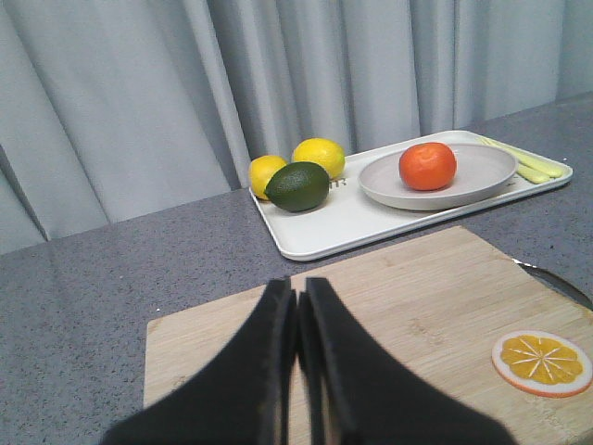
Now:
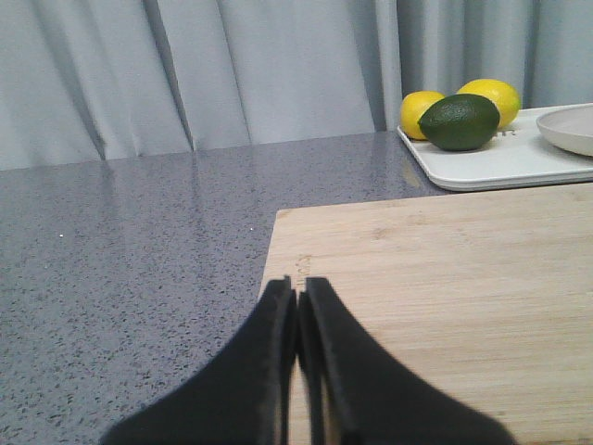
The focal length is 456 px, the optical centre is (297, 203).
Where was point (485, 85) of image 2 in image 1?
[315, 145]
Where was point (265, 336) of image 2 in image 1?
on the gripper
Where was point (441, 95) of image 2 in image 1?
[281, 161]
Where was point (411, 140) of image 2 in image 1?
[263, 202]
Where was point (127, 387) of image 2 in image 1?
out of view
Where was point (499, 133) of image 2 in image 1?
[333, 184]
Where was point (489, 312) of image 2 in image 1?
hidden
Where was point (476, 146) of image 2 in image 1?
[315, 204]
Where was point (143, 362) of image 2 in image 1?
out of view
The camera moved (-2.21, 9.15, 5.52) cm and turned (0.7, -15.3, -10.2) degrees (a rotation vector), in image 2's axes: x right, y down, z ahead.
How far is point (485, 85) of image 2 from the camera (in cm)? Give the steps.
Same point in image 1: (315, 145)
Lens distortion: small
Without the rotation = (315, 145) rotated by (-0.7, 15.3, 10.2) degrees = (451, 163)
Disparity in y = 163 − 85 = 78 px
Pixels from centre = 163 − 203 = -40 px
Depth = (focal length × move down − pixels from centre × move ahead) ÷ disparity = (456 × 9.15 − (-40) × 5.52) ÷ 78 = (4172.4 − (-220.8)) ÷ 78 = 4393.2 ÷ 78 = 56.3 cm
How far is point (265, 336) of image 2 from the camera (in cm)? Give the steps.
Same point in image 1: it moves with the camera, so can't triangulate
Estimated depth ≈ 8.4 cm
